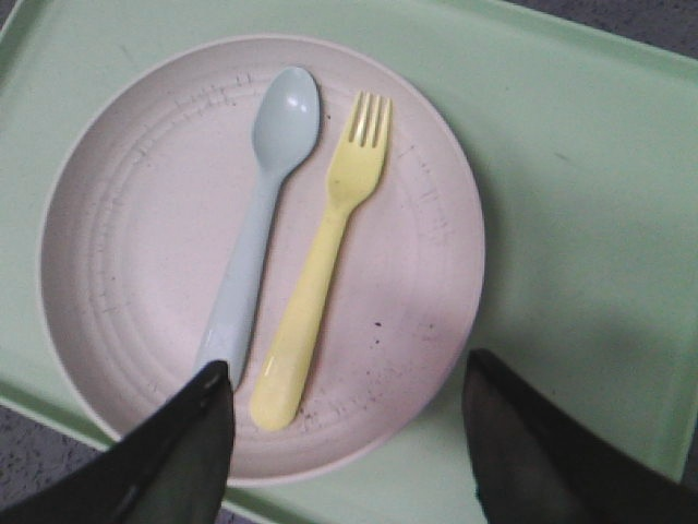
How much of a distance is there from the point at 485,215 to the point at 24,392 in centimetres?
23.3

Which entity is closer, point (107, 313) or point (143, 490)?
point (143, 490)

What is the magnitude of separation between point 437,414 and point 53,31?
0.280 meters

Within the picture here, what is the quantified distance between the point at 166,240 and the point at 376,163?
4.27 inches

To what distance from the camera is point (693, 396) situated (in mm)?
233

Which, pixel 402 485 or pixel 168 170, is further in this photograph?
pixel 168 170

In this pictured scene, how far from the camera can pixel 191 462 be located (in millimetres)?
85

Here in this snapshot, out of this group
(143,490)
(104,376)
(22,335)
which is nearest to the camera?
(143,490)

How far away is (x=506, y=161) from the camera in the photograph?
10.33 inches

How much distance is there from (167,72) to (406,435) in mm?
201

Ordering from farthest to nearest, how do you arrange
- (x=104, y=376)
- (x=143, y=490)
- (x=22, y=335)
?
(x=22, y=335), (x=104, y=376), (x=143, y=490)

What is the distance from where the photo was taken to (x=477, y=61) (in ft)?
0.892

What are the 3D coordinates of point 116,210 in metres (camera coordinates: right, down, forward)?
(-0.110, -0.019, 0.260)

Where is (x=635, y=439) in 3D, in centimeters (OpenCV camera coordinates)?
(12.6, 8.3, 23.7)

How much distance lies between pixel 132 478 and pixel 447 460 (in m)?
0.194

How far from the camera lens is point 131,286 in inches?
10.05

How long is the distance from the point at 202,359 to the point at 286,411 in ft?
0.147

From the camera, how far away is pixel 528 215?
257 mm

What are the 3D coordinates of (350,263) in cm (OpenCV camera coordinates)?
(0.2, 0.7, 25.4)

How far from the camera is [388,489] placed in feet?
0.780

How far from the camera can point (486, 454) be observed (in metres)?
0.100

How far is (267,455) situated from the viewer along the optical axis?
0.227 metres

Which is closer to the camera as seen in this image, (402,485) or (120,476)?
(120,476)
